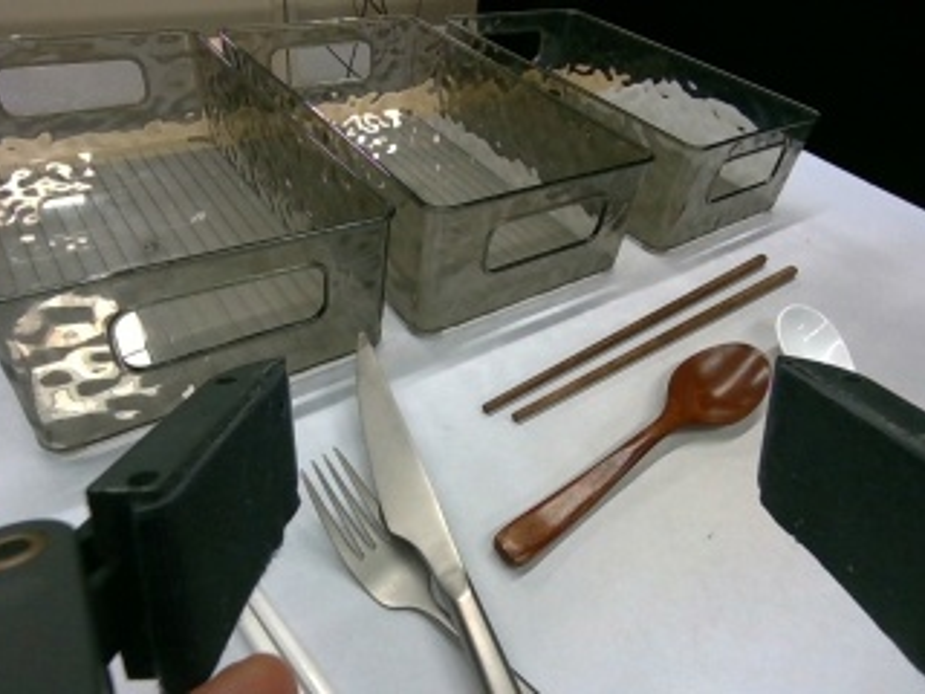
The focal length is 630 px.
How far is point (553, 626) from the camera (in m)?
0.223
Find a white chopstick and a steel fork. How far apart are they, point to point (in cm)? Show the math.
White chopstick: pixel (264, 628), depth ≈ 20.8 cm
Steel fork: pixel (383, 562), depth ≈ 22.7 cm
Offset in the image plane ≈ 4.0 cm
Depth offset = 22.7 − 20.8 = 1.9 cm
Straight-line distance = √(offset in the image plane² + depth offset²) = √(4.0² + 1.9²) = 4.4 cm
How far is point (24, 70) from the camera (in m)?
0.367
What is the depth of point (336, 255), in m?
0.260
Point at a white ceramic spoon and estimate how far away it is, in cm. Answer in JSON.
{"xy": [810, 339], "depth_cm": 34.9}
